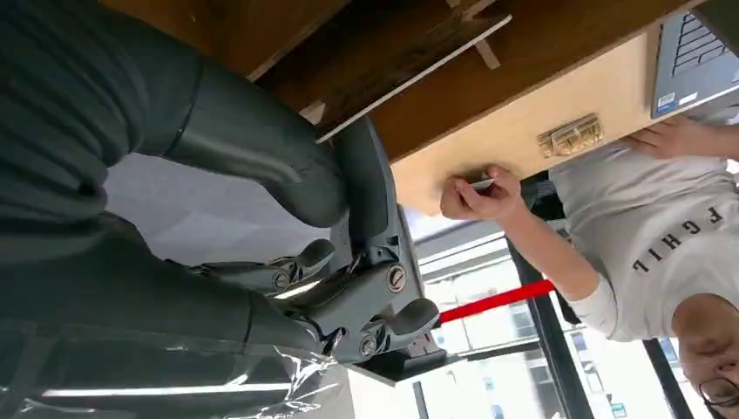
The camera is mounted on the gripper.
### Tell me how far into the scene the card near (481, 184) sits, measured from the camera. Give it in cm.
About 54.9 centimeters.

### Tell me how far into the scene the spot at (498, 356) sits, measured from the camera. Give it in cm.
About 344.5 centimeters.

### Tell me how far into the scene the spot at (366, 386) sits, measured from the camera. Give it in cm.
About 311.7 centimeters.

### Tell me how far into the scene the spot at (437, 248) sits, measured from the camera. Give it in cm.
About 356.8 centimeters.

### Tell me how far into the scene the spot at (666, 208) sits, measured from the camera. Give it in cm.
About 78.9 centimeters.

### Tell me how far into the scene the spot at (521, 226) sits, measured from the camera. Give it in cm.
About 61.4 centimeters.

